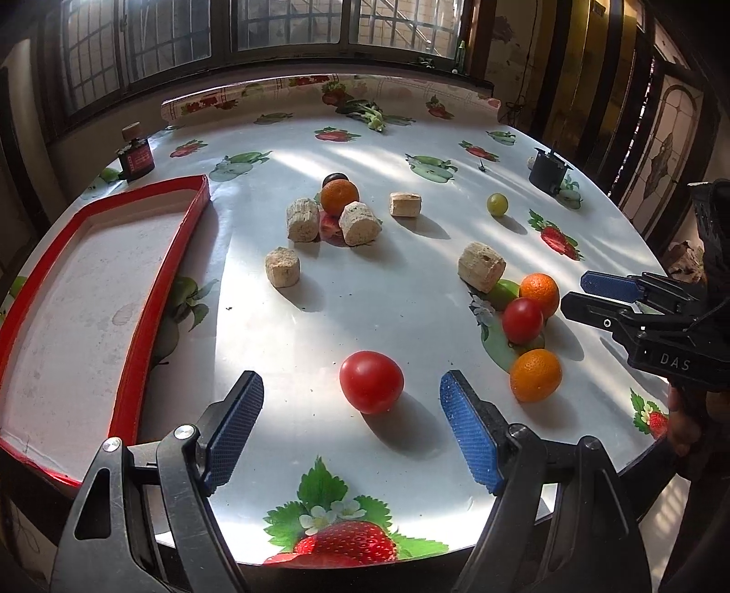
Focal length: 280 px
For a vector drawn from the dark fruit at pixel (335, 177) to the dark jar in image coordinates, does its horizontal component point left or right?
Left
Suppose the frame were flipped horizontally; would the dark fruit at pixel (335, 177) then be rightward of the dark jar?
No
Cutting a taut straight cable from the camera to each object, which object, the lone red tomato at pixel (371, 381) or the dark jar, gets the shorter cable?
The lone red tomato
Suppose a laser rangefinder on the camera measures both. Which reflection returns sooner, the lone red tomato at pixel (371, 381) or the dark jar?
The lone red tomato
